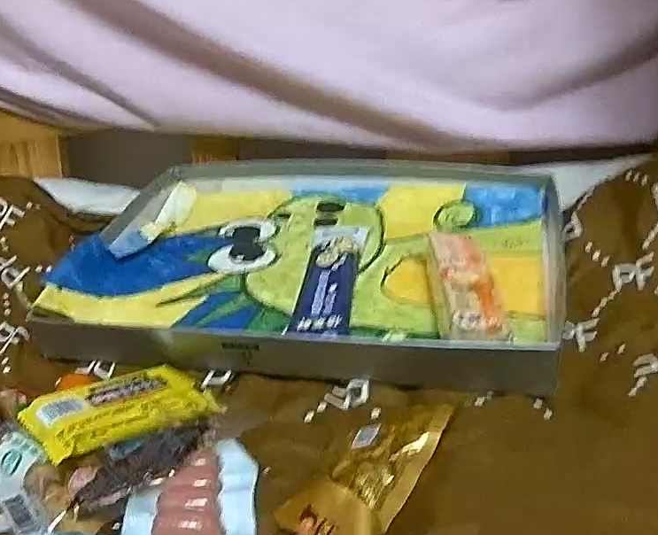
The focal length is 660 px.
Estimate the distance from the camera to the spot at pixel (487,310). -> Approx. 36.8cm
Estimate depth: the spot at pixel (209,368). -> Approx. 40.6cm
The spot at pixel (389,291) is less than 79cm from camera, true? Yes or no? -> Yes
